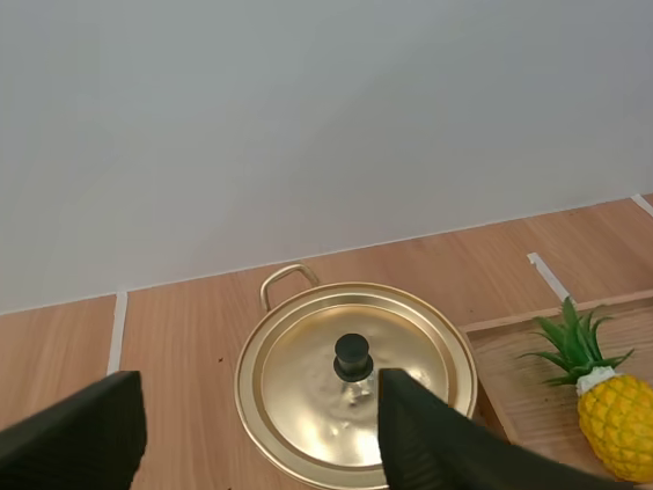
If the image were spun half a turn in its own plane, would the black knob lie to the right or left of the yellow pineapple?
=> Right
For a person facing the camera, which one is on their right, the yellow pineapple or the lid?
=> The lid
